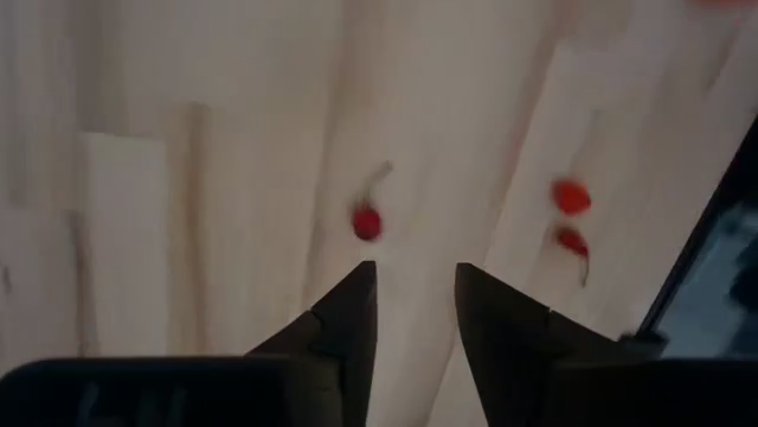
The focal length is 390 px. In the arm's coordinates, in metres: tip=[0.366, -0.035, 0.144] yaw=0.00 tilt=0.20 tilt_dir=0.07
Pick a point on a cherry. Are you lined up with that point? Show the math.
Cherry: pixel (368, 222)
Spot straight below the gripper: (351, 170)
Error right in the image ≈ 0.009 m
Error up in the image ≈ -0.033 m
Image right, in the arm's axes = (cos(yaw), sin(yaw)) = (cos(0.00), sin(0.00)) = (1.000, 0.000)
Image up, in the arm's axes = (-sin(yaw), cos(yaw)) = (0.000, 1.000)
Move = error right × image right + error up × image up = 0.009 × (1.000, 0.000) + (-0.033) × (0.000, 1.000) = (0.009, -0.033) m
Target = tip + move = (0.366, -0.035) + (0.009, -0.033) = (0.375, -0.068) m
Distance to move = √(0.009² + (-0.033)²) = 0.034 m
Lined up (within 0.02 m)? 0.034 ≥ 0.02, so no
